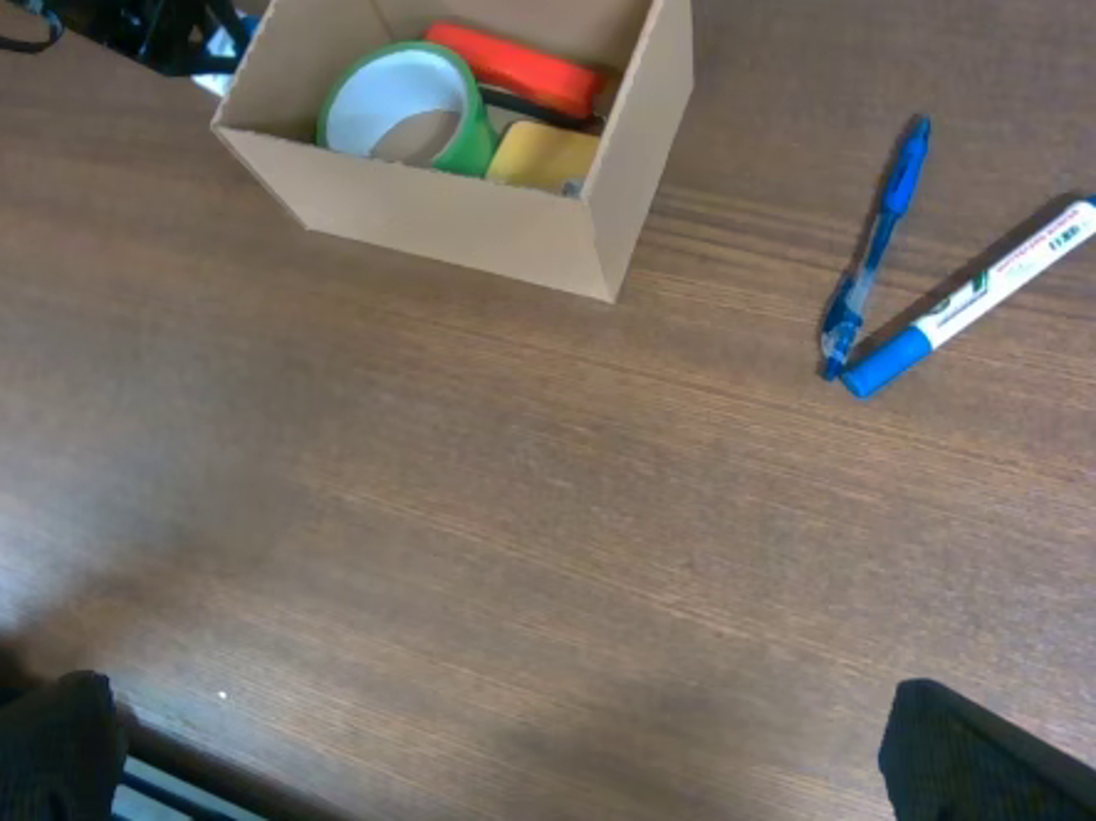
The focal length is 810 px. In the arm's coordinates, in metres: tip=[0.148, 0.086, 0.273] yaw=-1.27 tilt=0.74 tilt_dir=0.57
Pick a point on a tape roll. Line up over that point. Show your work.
Tape roll: at (409, 82)
Spot straight below the gripper: (656, 667)
Gap right in the image ≈ -0.119 m
Gap up in the image ≈ 0.309 m
Image right, in the arm's axes = (cos(yaw), sin(yaw)) = (cos(-1.27), sin(-1.27)) = (0.296, -0.955)
Image up, in the arm's axes = (-sin(yaw), cos(yaw)) = (0.955, 0.296)
Move = gap right * image right + gap up * image up = -0.119 * (0.296, -0.955) + 0.309 * (0.955, 0.296) = (0.260, 0.205) m
Target = tip + move = (0.148, 0.086) + (0.260, 0.205) = (0.408, 0.291) m
Length of the move = sqrt(0.260^2 + 0.205^2) = 0.331 m
Lined up before the move (within 0.02 m)? 0.331 >= 0.02, so no
